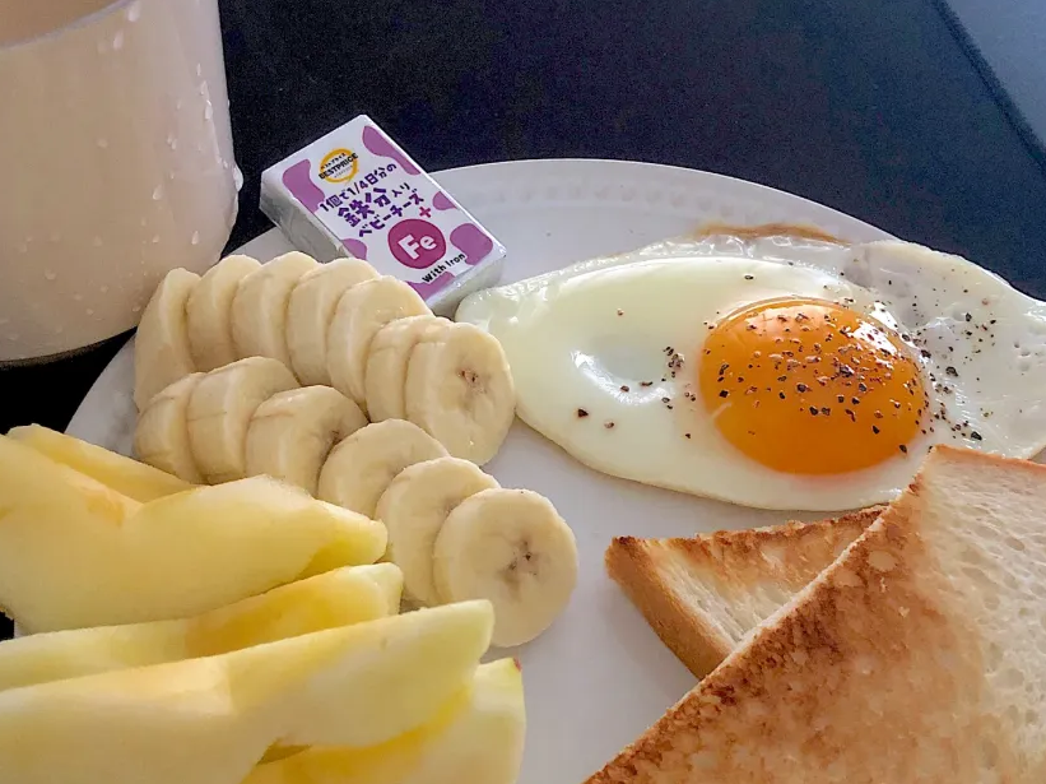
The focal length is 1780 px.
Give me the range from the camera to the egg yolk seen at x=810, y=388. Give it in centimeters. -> The depth is 35.0 cm.
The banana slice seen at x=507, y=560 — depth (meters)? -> It's roughly 0.308 m from the lens.
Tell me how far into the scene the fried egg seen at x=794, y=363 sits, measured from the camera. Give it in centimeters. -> Maybe 35.3 cm.
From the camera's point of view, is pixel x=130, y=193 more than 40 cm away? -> No.
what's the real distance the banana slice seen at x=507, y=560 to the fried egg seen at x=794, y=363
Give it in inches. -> It comes to 3.2 in.
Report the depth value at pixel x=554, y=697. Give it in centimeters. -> Its depth is about 30.8 cm.
